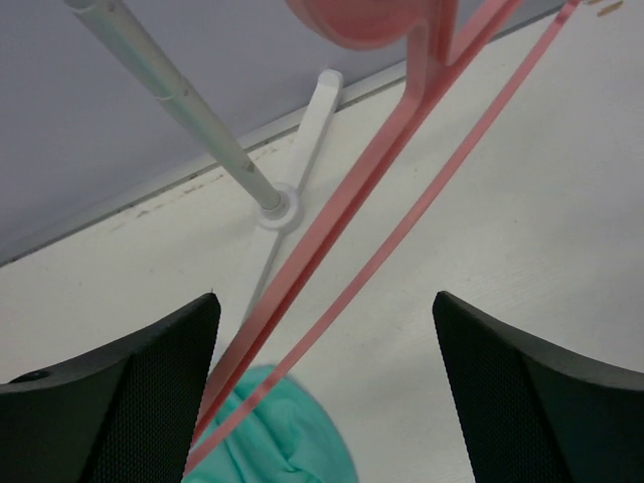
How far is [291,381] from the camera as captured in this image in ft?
1.423

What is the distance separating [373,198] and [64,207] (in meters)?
0.435

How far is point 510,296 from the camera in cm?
41.6

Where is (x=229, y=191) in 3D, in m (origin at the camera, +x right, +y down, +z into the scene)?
(-0.130, -0.073, 0.515)

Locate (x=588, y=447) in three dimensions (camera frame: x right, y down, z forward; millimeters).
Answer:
(41, 32, 63)

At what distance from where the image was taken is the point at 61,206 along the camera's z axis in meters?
0.551

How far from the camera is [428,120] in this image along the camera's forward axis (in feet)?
1.588

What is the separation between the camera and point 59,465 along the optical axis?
0.065 m

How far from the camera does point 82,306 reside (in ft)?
1.699

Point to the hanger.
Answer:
(374, 166)

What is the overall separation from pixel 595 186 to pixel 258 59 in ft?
1.307

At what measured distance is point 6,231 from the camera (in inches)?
21.97

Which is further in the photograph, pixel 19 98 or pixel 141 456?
pixel 19 98

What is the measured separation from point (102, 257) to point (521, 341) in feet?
1.835

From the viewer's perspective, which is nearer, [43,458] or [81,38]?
[43,458]

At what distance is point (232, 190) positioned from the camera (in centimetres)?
51.4

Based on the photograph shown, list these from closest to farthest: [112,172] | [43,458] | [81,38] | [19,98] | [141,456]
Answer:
1. [43,458]
2. [141,456]
3. [81,38]
4. [19,98]
5. [112,172]

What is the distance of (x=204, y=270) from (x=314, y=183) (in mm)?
174
